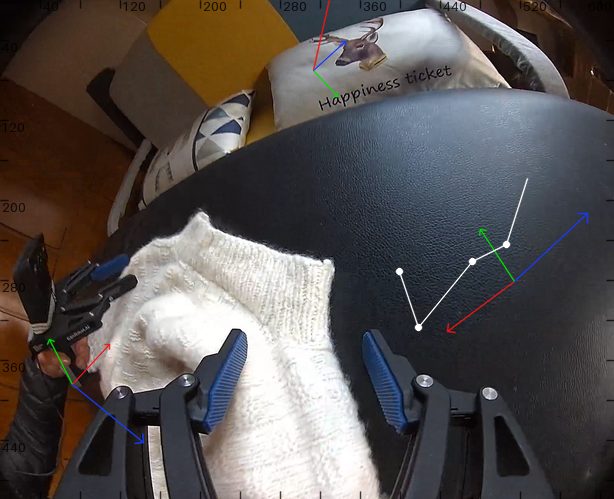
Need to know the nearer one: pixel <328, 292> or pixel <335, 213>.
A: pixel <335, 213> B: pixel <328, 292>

B

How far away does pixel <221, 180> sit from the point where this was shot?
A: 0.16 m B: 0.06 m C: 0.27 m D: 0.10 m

C

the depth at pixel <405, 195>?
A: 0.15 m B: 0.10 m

A

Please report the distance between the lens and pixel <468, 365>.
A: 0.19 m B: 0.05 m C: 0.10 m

C

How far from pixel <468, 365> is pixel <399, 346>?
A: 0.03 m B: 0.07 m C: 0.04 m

C

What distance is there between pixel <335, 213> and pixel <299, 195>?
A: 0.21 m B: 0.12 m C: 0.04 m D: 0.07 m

C

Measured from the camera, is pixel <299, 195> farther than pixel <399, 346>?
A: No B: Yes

B

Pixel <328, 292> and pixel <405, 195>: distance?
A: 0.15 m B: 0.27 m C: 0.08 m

C

